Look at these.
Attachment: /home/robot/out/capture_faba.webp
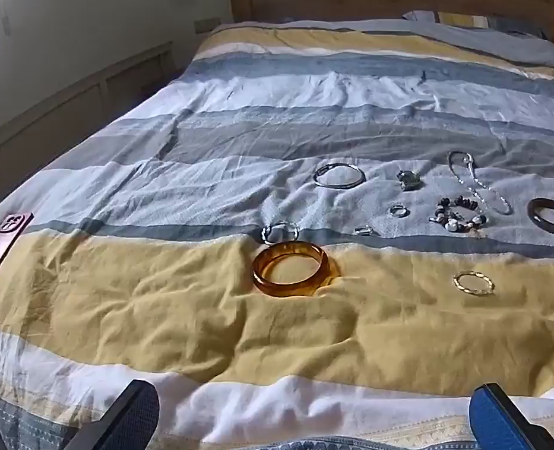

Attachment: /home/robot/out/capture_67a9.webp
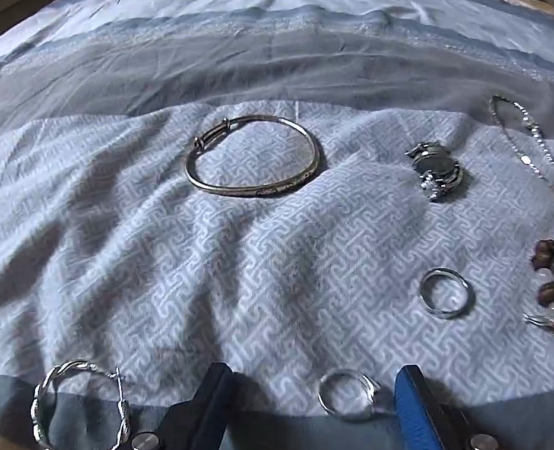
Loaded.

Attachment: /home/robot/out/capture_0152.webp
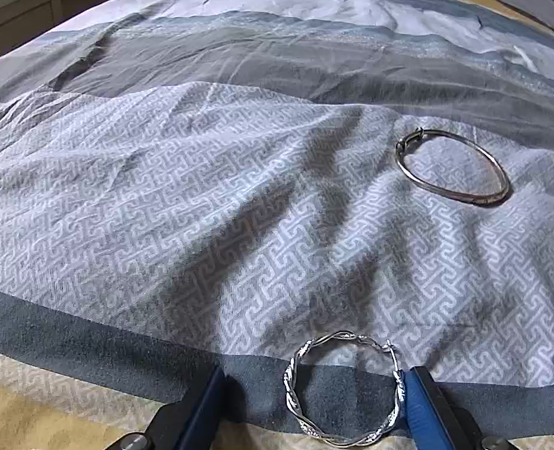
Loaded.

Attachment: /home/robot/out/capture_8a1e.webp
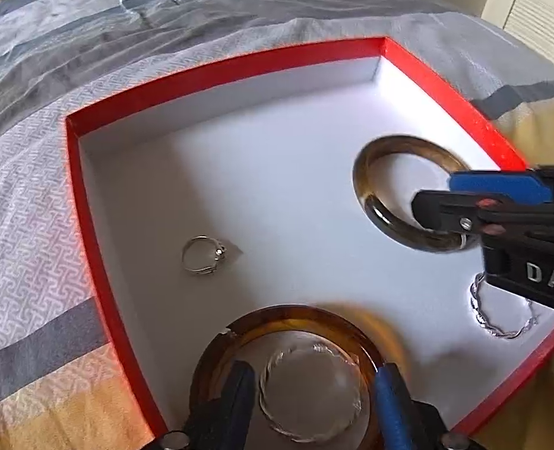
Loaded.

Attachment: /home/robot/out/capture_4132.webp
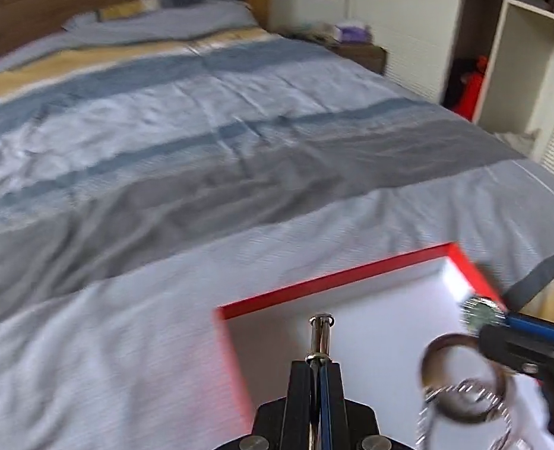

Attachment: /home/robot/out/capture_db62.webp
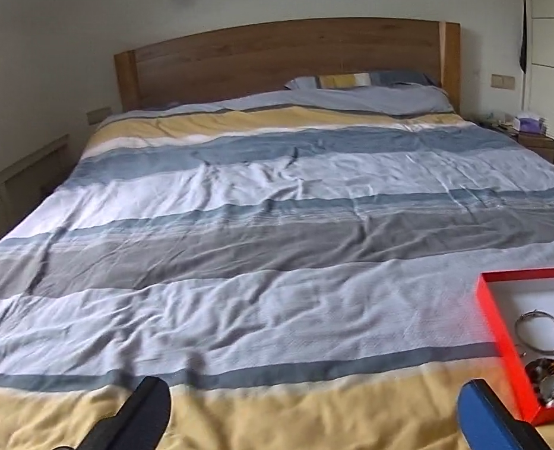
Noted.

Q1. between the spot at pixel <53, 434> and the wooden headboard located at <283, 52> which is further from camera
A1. The wooden headboard located at <283, 52>.

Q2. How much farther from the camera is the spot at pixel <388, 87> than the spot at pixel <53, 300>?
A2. Around 43.4 inches.

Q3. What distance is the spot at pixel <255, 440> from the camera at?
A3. Around 11.1 inches.

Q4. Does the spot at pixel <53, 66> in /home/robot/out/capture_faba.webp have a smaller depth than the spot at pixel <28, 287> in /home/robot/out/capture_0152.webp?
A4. No.

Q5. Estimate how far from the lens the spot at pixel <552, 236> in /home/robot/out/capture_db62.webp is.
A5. Around 20.5 inches.

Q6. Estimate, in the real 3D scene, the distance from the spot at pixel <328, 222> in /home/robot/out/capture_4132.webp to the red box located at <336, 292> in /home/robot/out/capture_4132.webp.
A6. Around 4.0 inches.

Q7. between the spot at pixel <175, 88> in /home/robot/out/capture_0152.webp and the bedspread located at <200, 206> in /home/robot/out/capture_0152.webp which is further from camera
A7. The spot at pixel <175, 88> in /home/robot/out/capture_0152.webp.

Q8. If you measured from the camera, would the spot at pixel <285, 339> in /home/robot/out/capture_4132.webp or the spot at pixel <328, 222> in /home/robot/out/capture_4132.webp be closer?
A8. The spot at pixel <285, 339> in /home/robot/out/capture_4132.webp.

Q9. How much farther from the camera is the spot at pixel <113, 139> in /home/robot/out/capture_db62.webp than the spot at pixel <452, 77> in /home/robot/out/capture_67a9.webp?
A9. 46.2 inches.

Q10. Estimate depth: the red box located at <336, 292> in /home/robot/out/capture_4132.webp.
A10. Around 10.7 inches.

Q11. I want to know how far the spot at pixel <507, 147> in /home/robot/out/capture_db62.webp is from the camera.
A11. Around 40.7 inches.

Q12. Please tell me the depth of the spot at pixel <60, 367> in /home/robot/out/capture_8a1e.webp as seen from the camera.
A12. Around 4.8 inches.

